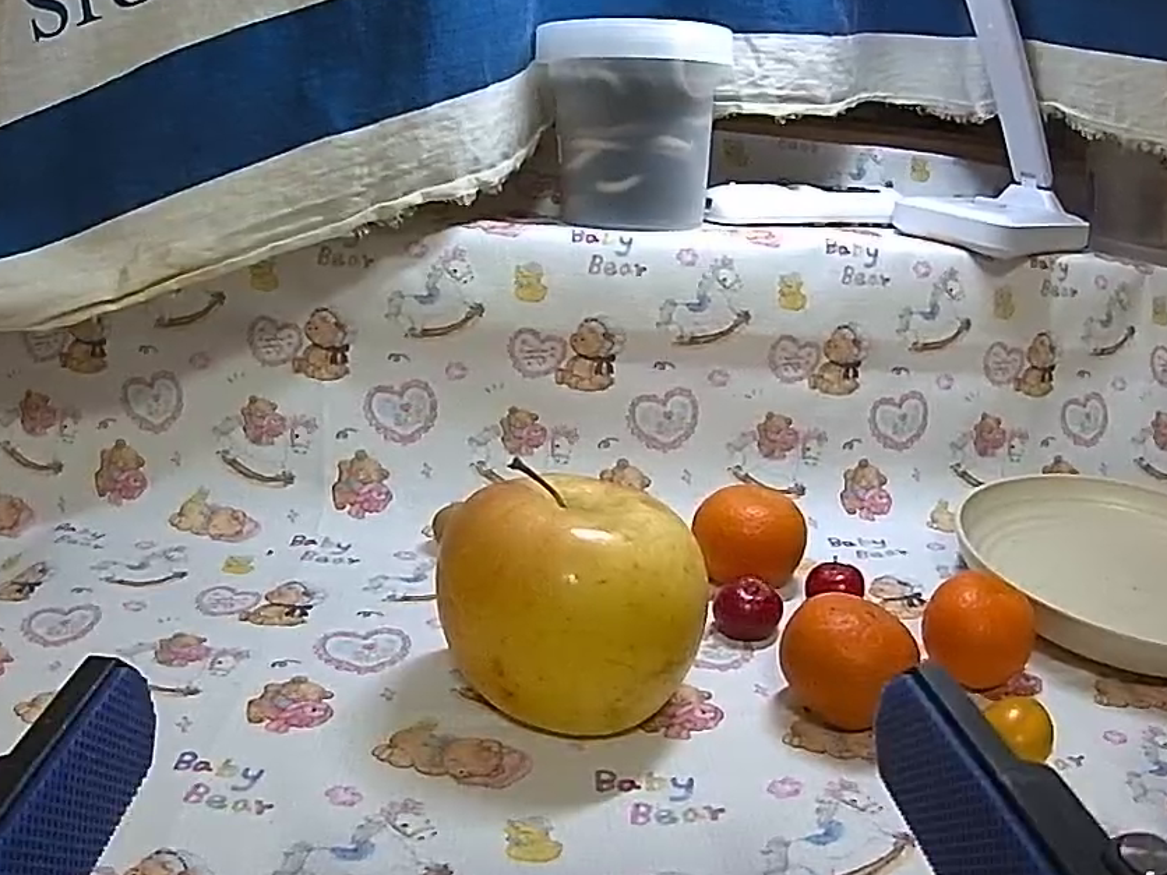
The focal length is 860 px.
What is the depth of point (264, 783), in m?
0.236
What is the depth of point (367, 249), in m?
0.404
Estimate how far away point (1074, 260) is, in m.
0.414
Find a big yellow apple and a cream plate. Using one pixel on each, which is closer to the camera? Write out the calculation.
Big yellow apple: pixel (570, 591), depth: about 24.5 cm
Cream plate: pixel (1136, 578), depth: about 32.5 cm
Comparison: 24.5 < 32.5
Answer: big yellow apple
